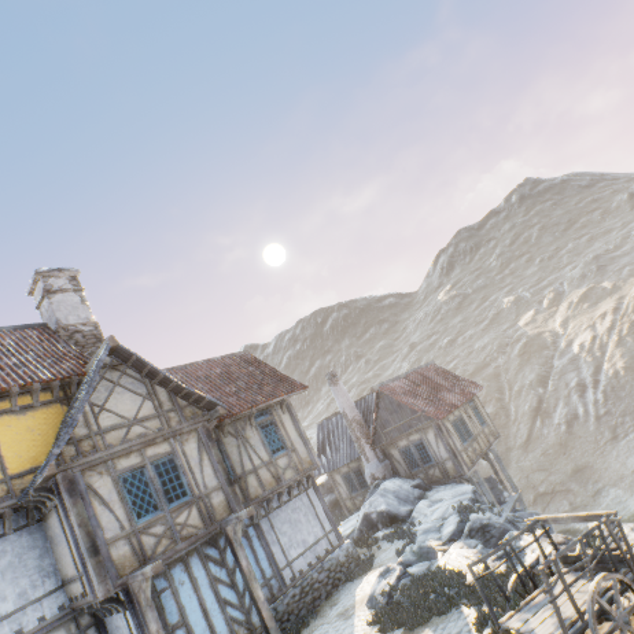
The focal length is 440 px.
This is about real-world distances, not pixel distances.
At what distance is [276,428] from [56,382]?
7349 millimetres

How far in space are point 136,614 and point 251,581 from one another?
2853 millimetres

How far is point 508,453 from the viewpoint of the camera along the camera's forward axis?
143 feet

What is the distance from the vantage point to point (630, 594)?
669cm

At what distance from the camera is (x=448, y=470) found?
21968 millimetres

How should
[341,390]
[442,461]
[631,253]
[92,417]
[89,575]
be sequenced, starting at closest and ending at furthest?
1. [89,575]
2. [92,417]
3. [442,461]
4. [341,390]
5. [631,253]

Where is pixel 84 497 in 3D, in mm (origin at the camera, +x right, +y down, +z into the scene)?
(-5565, 4395, 10995)

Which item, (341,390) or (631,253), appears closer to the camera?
(341,390)

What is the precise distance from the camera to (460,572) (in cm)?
1061

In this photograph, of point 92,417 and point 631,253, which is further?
point 631,253

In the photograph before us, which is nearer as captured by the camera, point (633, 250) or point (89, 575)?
point (89, 575)

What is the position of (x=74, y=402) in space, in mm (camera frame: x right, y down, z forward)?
(-6724, 2447, 12848)

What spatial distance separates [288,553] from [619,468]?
30793mm

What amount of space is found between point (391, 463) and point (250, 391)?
10.9 meters

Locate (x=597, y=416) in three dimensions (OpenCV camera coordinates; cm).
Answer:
(2630, 939, 3882)

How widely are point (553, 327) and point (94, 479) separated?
62338 mm

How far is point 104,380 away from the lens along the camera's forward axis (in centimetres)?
1282

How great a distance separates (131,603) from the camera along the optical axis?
417 inches

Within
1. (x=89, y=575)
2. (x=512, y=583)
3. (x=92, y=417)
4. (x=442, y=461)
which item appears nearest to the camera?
(x=512, y=583)

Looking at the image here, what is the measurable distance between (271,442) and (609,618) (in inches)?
475

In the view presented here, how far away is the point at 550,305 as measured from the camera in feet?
217

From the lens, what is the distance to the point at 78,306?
16.9 metres

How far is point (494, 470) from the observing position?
25.1 meters
